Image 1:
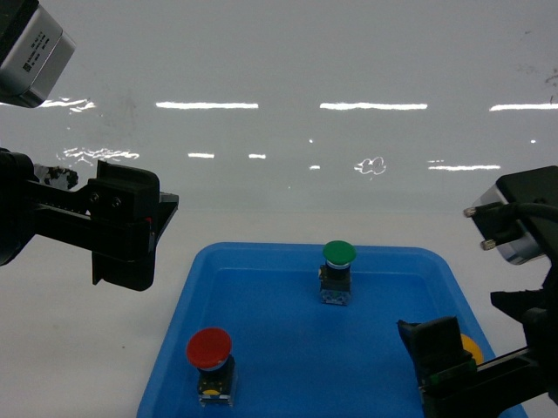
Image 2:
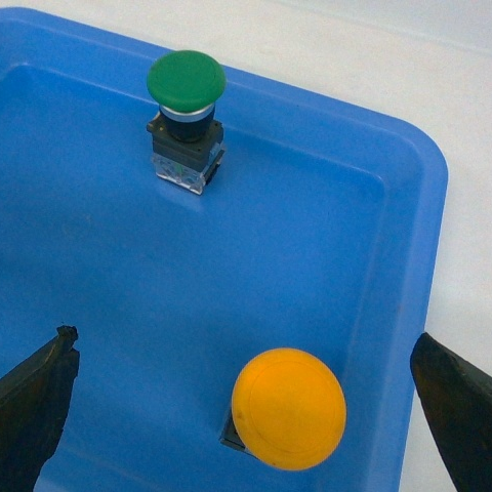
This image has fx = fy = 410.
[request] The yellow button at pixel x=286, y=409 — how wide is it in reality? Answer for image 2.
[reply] 4.1 centimetres
